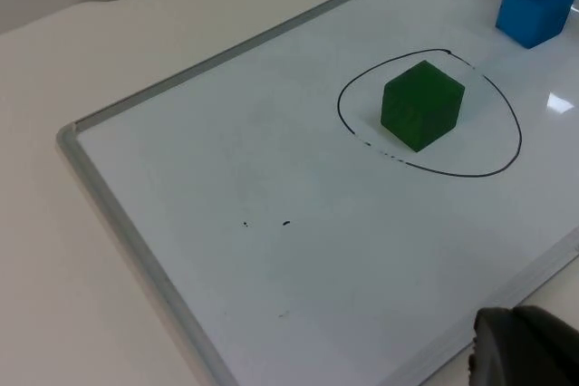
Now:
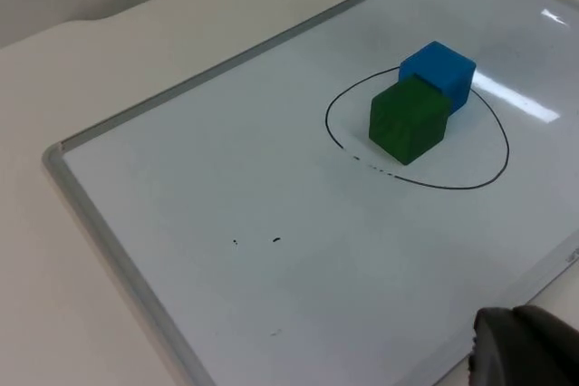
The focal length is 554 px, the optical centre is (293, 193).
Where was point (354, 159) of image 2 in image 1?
[365, 144]
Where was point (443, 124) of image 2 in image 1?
[456, 111]
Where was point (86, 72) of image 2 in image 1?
[100, 53]
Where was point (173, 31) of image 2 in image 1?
[187, 14]
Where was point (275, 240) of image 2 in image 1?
[284, 223]
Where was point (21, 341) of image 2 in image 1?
[34, 316]
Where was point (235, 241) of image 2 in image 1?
[245, 223]
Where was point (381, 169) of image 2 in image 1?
[392, 156]
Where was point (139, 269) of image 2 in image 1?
[151, 249]
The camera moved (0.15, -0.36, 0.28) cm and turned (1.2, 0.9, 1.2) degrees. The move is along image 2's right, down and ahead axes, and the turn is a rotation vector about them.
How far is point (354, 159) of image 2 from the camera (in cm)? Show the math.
Same point in image 1: (365, 144)
Lens distortion: small
With the camera's turn undone = (365, 144) rotated by (-1.2, -0.9, -1.2) degrees = (355, 154)
Shift in y = 154 - 159 = -5 px, too small to triangulate
Estimated depth ≈ 51.5 cm
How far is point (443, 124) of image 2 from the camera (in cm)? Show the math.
Same point in image 1: (456, 111)
Lens distortion: small
With the camera's turn undone = (456, 111) rotated by (-1.2, -0.9, -1.2) degrees = (445, 120)
Shift in y = 120 - 124 = -4 px, too small to triangulate
Estimated depth ≈ 49.9 cm
